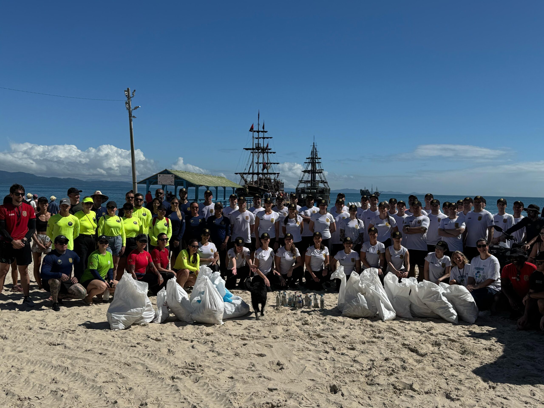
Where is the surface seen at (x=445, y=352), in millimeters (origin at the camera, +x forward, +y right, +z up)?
(4207, 2022, -1735)

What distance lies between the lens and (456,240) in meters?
6.93

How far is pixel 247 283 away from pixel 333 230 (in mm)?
2773

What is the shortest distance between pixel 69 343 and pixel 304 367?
2.80 m

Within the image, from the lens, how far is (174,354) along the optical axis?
412 centimetres

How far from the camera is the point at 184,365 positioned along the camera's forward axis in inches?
152

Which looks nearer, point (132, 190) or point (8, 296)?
point (8, 296)

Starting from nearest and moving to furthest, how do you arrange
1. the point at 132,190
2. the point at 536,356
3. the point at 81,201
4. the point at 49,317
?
the point at 536,356, the point at 49,317, the point at 81,201, the point at 132,190

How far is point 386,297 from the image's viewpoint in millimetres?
5262

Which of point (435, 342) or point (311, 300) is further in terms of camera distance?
point (311, 300)

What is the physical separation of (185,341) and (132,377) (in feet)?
3.09

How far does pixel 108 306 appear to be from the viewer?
19.0 feet

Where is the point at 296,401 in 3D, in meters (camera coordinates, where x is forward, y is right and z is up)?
(3.26, 0.22, -1.78)

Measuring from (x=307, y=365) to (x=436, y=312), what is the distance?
2.34 meters

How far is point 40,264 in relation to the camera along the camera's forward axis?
8.81 m

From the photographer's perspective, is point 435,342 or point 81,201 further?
point 81,201

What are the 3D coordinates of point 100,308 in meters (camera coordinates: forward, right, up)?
(5.62, -2.67, -1.63)

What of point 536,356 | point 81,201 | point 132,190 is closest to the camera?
point 536,356

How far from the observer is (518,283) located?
207 inches

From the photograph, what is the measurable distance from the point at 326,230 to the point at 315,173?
6623 cm

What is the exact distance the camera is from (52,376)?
3.60 metres

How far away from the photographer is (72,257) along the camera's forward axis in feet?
18.7

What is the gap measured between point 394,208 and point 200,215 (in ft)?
14.4
